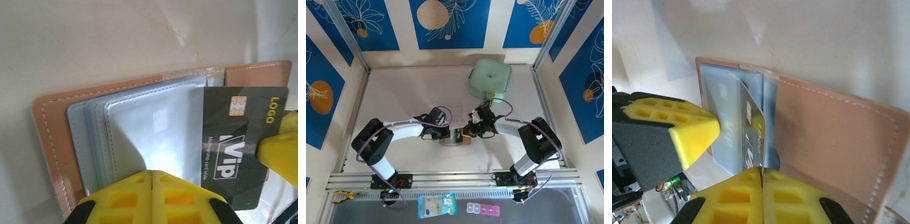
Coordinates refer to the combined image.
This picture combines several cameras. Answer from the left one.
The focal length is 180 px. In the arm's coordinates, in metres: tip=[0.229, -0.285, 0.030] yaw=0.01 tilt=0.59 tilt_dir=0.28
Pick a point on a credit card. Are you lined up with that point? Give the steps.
Credit card: at (237, 144)
Going straight down, the gripper lands at: (139, 167)
Gap right in the image ≈ 0.053 m
Gap up in the image ≈ 0.009 m
Image right, in the arm's axes = (cos(yaw), sin(yaw)) = (cos(0.01), sin(0.01)) = (1.000, 0.010)
Image up, in the arm's axes = (-sin(yaw), cos(yaw)) = (-0.010, 1.000)
Move = gap right × image right + gap up × image up = 0.053 × (1.000, 0.010) + 0.009 × (-0.010, 1.000) = (0.053, 0.010) m
Target = tip + move = (0.229, -0.285) + (0.053, 0.010) = (0.282, -0.275) m
Length of the move = √(0.053² + 0.010²) = 0.054 m
Lined up (within 0.02 m)? 0.054 ≥ 0.02, so no
